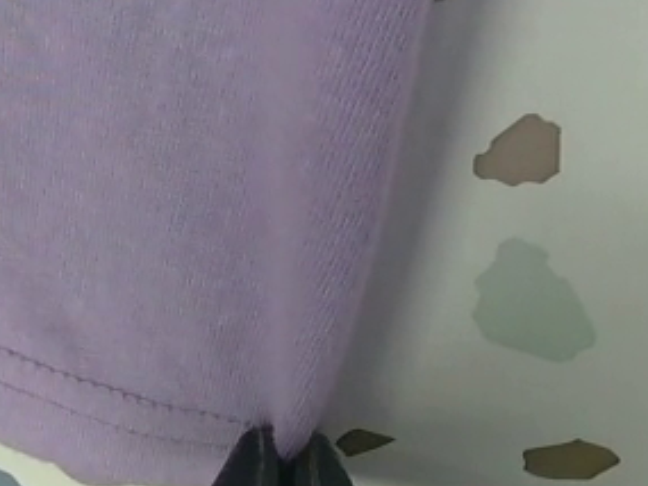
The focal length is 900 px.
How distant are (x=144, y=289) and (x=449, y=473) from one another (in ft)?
0.19

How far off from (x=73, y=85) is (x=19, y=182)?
0.02 meters

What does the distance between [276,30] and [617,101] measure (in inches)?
1.56

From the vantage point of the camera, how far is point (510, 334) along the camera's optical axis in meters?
0.12

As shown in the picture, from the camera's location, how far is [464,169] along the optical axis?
113 millimetres

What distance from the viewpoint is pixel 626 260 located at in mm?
114

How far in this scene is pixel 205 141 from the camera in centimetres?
12.0

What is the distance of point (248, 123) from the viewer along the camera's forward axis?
11.7cm

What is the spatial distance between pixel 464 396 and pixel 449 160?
1.53 inches

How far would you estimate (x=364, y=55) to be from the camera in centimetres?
10.3

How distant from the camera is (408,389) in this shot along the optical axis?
0.445 feet

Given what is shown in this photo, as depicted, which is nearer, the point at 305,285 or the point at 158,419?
the point at 305,285

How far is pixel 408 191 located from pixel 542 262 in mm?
20

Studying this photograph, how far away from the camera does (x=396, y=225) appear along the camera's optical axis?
12.1 centimetres

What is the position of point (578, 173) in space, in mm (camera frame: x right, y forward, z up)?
(30, 109, 8)

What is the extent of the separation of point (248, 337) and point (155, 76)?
4.2 cm

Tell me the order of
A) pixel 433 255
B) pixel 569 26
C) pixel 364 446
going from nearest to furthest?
pixel 569 26
pixel 433 255
pixel 364 446

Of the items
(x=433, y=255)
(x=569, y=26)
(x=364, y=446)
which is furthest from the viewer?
(x=364, y=446)

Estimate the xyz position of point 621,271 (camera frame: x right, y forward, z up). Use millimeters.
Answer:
(38, 115, -4)

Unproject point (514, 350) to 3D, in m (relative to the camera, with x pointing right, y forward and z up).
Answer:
(0.027, 0.126, -0.015)

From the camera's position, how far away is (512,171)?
0.367 feet

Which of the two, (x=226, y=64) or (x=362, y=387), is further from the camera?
(x=362, y=387)
